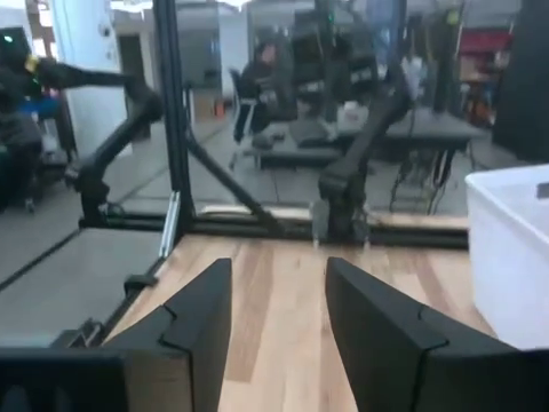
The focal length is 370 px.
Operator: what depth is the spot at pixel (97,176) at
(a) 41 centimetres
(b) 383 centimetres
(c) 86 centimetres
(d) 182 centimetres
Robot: (c)
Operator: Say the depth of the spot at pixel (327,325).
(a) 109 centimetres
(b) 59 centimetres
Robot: (b)
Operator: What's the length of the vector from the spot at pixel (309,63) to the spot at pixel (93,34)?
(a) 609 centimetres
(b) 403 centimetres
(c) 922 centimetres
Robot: (b)
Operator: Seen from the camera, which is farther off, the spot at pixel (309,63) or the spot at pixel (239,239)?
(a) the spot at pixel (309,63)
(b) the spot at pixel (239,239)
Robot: (b)
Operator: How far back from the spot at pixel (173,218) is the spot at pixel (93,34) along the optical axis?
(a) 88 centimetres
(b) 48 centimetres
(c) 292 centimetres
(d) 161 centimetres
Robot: (c)
